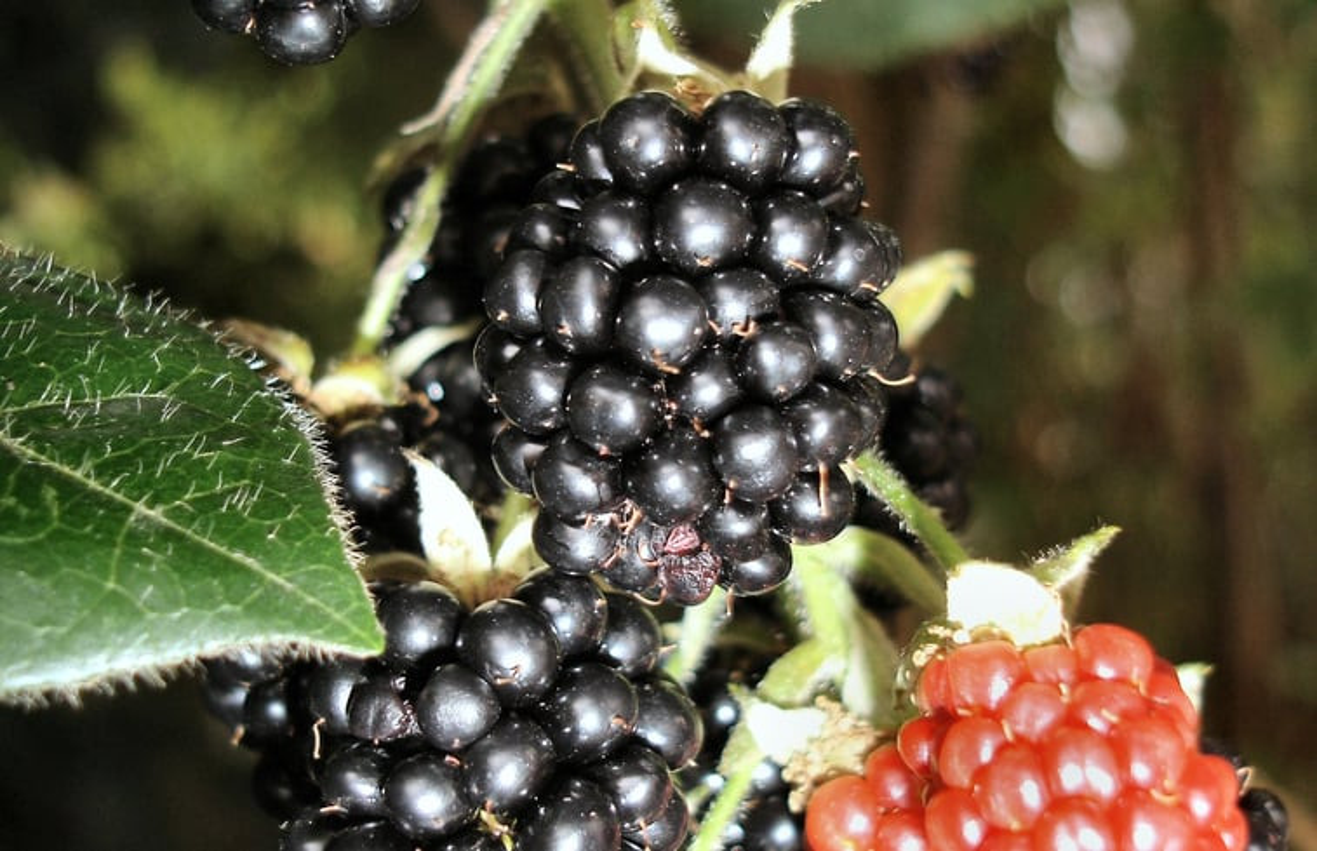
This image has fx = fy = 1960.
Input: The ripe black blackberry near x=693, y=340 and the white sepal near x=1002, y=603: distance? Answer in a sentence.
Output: The direct distance between the ripe black blackberry near x=693, y=340 and the white sepal near x=1002, y=603 works out to 0.022 metres.
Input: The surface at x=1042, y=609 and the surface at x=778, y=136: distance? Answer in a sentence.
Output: The direct distance between the surface at x=1042, y=609 and the surface at x=778, y=136 works out to 0.027 metres.
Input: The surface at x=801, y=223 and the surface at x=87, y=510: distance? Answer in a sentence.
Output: The direct distance between the surface at x=801, y=223 and the surface at x=87, y=510 works out to 0.035 metres.
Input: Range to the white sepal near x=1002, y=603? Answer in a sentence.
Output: From the lens, the white sepal near x=1002, y=603 is about 0.099 metres away.
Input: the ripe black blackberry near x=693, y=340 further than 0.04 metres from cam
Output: yes
